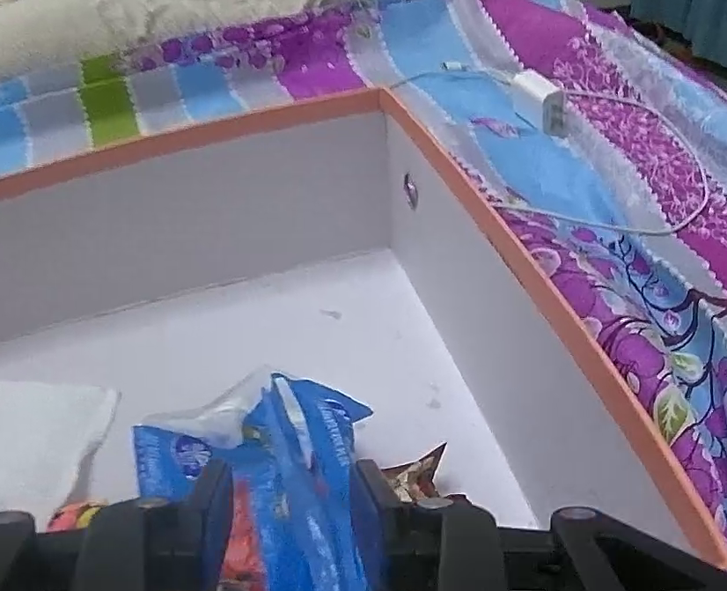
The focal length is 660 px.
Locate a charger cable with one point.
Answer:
(543, 101)

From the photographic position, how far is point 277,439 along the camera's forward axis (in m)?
0.249

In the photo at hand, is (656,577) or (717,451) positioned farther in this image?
(717,451)

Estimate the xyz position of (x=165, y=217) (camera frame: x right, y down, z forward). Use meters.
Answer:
(-0.114, -0.046, 0.368)

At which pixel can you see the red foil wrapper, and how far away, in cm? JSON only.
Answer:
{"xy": [420, 471], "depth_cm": 28.5}

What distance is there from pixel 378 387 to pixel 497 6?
0.473 metres

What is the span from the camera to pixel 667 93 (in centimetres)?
51.6

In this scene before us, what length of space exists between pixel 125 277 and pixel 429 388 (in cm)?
19.5

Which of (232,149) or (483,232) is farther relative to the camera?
(232,149)

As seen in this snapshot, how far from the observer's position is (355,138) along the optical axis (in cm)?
37.4

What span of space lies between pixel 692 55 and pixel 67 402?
7.431 feet

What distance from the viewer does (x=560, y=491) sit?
25.4cm

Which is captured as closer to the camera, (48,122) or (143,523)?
(143,523)

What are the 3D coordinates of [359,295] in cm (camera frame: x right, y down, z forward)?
(-0.2, 0.0, 40.3)

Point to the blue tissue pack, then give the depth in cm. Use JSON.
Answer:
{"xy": [305, 480], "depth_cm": 23.6}

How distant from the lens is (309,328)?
0.385 meters

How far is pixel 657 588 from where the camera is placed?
0.073m

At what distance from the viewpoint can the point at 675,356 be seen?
1.156 ft

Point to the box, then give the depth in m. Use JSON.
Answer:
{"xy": [121, 163], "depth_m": 0.338}

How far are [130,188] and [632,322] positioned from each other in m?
0.281

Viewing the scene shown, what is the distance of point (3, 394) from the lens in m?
0.353
